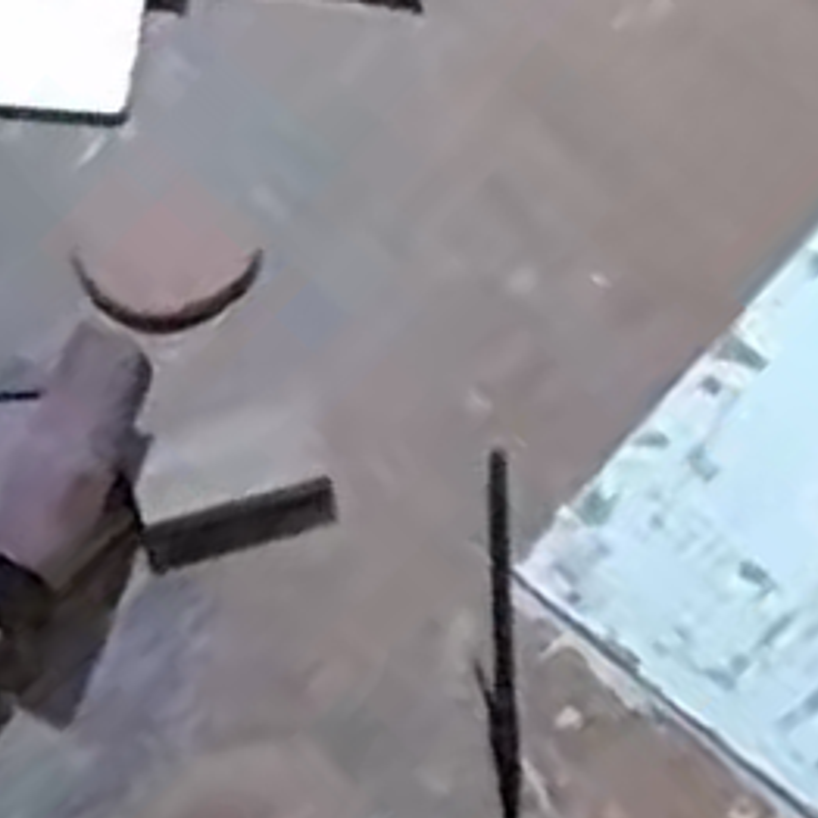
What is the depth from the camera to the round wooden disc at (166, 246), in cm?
85.9
